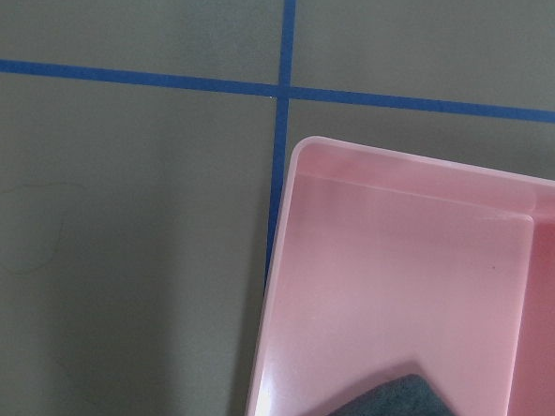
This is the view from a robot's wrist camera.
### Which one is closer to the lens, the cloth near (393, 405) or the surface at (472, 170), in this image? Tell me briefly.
The surface at (472, 170) is nearer the lens.

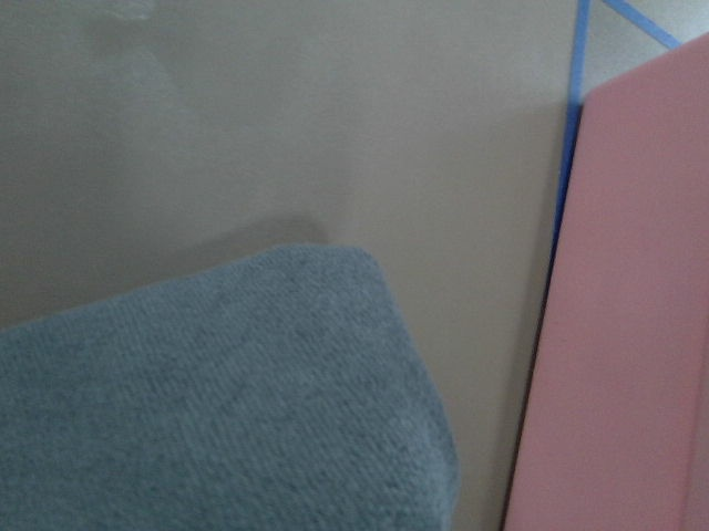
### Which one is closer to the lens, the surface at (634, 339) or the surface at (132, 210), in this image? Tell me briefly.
The surface at (132, 210) is nearer the lens.

